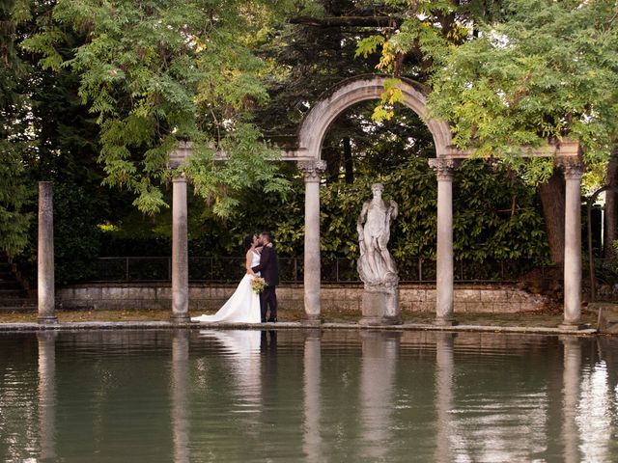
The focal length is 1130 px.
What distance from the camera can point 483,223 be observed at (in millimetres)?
26734

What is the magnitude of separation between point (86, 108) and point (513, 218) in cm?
1112

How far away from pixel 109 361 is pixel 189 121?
6741 mm

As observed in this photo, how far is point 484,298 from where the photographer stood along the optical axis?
86.2 feet

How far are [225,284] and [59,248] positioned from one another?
4094mm

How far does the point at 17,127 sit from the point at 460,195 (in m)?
10.8

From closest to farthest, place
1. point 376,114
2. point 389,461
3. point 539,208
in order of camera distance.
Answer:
point 389,461 < point 376,114 < point 539,208

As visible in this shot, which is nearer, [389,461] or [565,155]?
[389,461]

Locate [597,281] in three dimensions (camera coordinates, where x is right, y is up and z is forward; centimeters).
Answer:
(684, -118, 2669)

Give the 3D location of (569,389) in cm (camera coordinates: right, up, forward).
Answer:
(317, -192, 1370)

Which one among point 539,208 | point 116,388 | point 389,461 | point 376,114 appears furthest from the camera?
point 539,208

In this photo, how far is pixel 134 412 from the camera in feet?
39.7

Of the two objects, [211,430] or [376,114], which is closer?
[211,430]

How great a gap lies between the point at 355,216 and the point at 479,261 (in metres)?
3.21

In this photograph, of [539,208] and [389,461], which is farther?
[539,208]

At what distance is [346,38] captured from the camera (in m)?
30.8

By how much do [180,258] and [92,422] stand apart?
1213 cm

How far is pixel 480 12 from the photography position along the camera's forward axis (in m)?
23.7

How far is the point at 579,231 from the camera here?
2225 centimetres

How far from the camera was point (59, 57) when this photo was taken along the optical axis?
22906mm

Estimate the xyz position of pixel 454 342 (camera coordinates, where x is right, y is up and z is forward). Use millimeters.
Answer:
(2559, -1964, 19812)

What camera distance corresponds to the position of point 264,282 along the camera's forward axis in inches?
941

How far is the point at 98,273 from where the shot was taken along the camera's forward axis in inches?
1097
